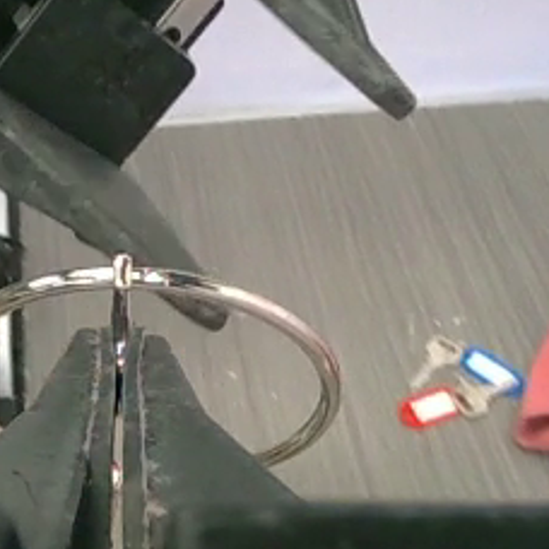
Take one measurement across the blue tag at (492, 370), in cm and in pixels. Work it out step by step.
True size ≈ 4.6 cm
Edges: (463, 355), (522, 387)
Size in the image = sqrt((522 - 463)^2 + (387 - 355)^2) = 67 px
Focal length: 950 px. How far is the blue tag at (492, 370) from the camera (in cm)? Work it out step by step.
Depth = focal length * true size / size in the image = 950 * 4.6 / 67 = 65.2 cm
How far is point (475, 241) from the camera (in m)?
0.778
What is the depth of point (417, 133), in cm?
86.4
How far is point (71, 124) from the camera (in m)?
0.264
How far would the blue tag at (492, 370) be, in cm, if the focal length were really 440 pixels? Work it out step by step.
Depth = focal length * true size / size in the image = 440 * 4.6 / 67 = 30.2 cm
